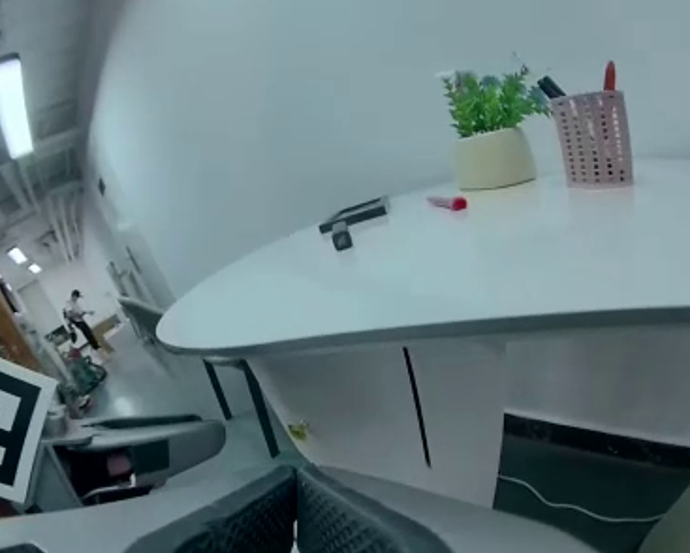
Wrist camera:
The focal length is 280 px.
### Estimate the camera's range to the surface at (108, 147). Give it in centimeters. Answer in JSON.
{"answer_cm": 182}

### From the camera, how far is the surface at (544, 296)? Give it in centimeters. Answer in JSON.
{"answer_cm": 13}

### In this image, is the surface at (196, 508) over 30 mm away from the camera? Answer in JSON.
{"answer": true}

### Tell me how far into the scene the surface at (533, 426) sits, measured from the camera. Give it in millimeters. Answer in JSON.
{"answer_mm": 740}

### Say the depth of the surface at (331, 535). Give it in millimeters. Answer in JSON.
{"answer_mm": 66}

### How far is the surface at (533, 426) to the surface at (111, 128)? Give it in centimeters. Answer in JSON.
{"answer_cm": 291}

